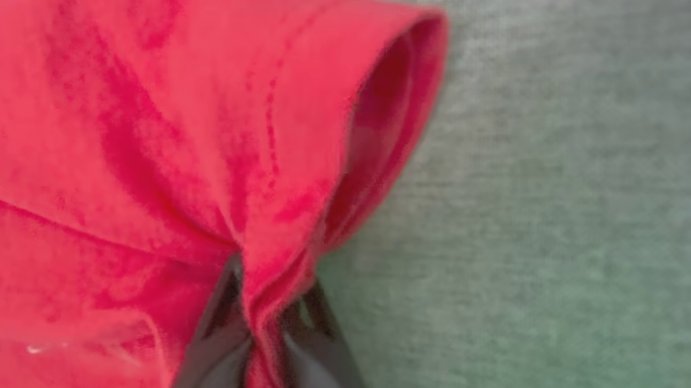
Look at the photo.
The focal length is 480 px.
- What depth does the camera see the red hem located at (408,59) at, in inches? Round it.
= 3
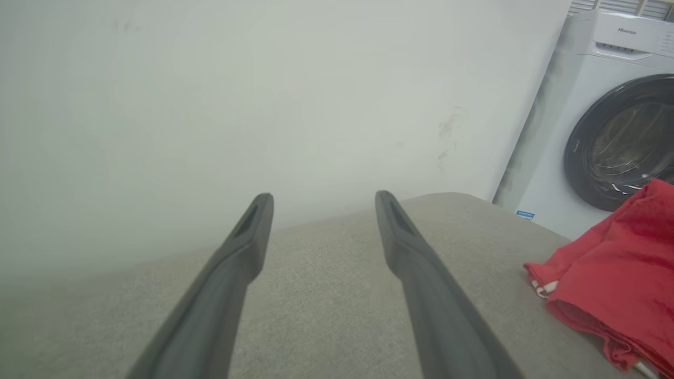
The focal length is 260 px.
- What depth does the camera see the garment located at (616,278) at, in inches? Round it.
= 10
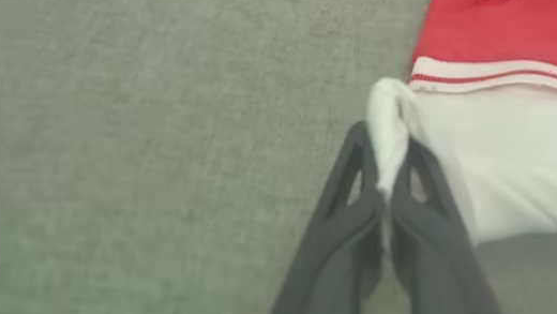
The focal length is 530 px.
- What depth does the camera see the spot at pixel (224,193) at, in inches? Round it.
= 6
